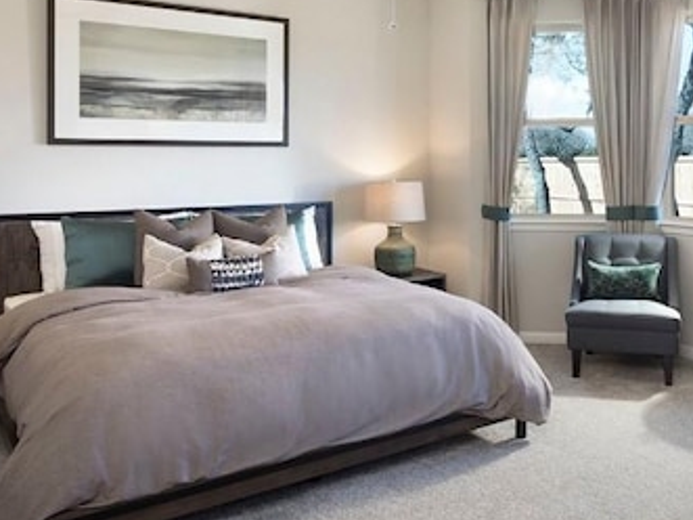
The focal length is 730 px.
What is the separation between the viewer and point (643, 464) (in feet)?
10.9

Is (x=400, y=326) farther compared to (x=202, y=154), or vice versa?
(x=202, y=154)

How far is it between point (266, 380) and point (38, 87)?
272 cm

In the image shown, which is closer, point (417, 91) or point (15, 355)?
point (15, 355)

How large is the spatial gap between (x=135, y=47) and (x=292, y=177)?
53.7 inches

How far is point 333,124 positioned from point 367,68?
544 millimetres

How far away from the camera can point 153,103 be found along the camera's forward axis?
489 centimetres

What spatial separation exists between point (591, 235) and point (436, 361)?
7.59 ft

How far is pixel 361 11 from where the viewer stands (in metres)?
5.56

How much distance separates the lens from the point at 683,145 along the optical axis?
501cm

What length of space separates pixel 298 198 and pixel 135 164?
1158mm

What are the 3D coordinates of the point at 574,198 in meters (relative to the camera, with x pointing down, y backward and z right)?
(-0.48, -5.48, 1.79)

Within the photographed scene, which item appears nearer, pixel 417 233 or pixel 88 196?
pixel 88 196

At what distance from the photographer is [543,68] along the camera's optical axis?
5434 mm

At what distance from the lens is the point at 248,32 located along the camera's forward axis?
511cm

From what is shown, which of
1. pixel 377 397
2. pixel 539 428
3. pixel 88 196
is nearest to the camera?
pixel 377 397

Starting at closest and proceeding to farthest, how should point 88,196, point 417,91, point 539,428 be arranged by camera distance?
point 539,428, point 88,196, point 417,91

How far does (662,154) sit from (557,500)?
9.57 ft

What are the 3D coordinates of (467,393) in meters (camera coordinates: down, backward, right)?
(0.61, -3.40, 0.57)

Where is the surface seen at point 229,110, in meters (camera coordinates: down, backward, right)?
(-1.05, -5.12, -0.79)

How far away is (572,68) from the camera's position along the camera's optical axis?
5.35 m

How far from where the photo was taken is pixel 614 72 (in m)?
5.01

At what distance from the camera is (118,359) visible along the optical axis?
282 centimetres
